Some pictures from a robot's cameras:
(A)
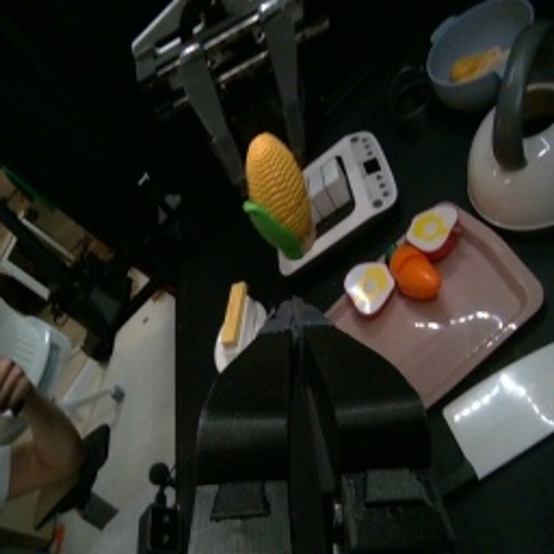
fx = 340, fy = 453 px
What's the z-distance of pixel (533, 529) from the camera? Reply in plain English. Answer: Close to 247 mm.
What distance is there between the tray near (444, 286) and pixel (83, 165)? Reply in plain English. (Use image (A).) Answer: Approximately 662 mm.
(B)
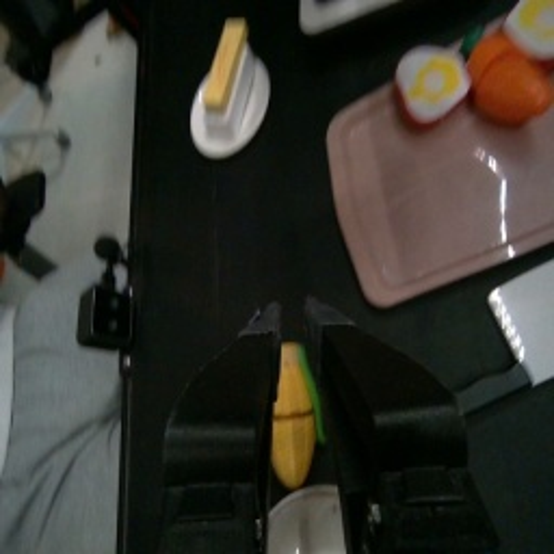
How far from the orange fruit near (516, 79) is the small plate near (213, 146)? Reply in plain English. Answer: Looks like 289 mm.
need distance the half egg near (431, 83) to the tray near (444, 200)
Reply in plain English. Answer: approx 79 mm
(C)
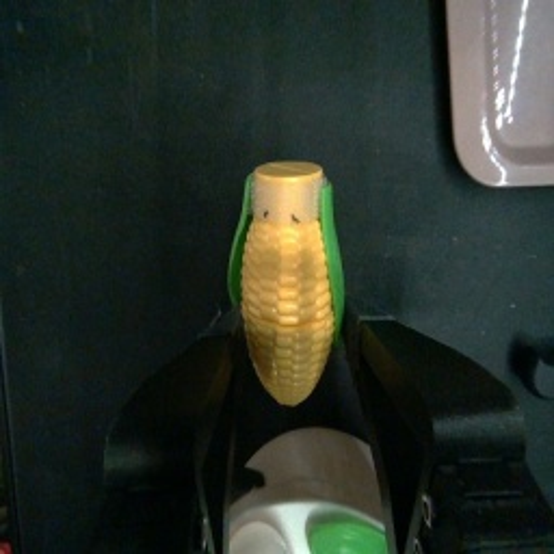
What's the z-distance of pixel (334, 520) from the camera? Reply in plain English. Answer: I'd estimate 132 mm.
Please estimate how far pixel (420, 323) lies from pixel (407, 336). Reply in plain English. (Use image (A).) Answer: Somewhere around 17 mm.
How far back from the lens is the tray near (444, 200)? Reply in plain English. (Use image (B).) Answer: About 278 mm from the camera.
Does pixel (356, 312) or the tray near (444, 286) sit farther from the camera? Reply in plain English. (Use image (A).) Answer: It's pixel (356, 312).
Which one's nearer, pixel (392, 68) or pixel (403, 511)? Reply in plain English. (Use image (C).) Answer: Pixel (403, 511) is closest.
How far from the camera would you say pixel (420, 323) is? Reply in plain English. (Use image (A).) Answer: About 367 mm from the camera.
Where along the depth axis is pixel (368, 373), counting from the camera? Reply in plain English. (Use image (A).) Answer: I'd estimate 86 mm.
